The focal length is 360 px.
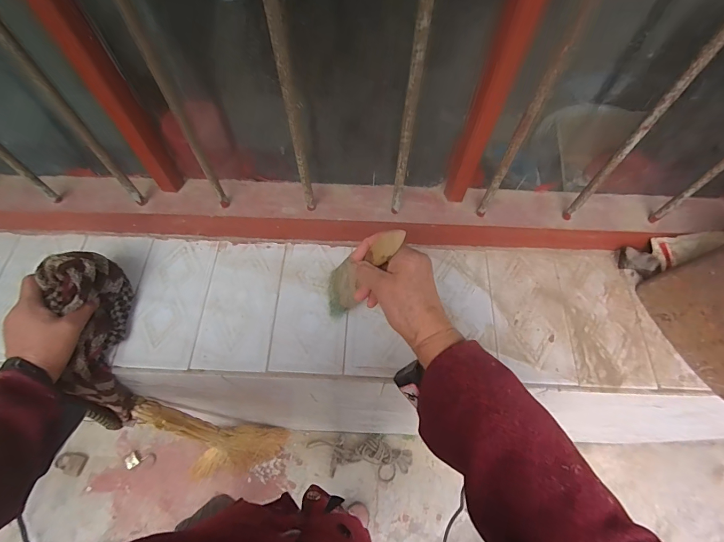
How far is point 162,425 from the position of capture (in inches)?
26.58

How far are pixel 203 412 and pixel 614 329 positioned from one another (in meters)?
0.80

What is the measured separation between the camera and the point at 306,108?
41.9 cm

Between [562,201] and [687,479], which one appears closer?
[562,201]

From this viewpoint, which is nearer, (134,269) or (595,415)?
(134,269)

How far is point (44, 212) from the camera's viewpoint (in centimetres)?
51.5

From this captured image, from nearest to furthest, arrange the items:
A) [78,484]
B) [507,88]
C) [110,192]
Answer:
1. [507,88]
2. [110,192]
3. [78,484]

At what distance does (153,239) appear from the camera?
0.53 meters

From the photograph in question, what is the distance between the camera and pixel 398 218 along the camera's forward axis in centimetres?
49.7

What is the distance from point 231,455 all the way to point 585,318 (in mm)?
1097

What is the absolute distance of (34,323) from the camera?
1.319 ft

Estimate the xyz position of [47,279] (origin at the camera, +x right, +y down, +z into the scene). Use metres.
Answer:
(-0.355, 0.010, 0.409)

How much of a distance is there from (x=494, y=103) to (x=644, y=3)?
0.45 m

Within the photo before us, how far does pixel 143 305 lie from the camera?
489 mm

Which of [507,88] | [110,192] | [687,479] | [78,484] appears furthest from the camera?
[78,484]

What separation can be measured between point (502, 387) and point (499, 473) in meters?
0.06

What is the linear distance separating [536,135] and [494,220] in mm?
414

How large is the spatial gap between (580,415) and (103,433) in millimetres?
1696

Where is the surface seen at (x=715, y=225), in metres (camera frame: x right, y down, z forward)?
(0.472, -0.061, 0.485)

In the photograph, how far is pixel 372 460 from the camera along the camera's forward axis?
4.147 feet

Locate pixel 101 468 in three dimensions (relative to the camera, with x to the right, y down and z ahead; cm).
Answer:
(-93.6, 71.1, 130.3)

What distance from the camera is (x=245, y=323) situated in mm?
482

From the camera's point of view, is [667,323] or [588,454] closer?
[667,323]
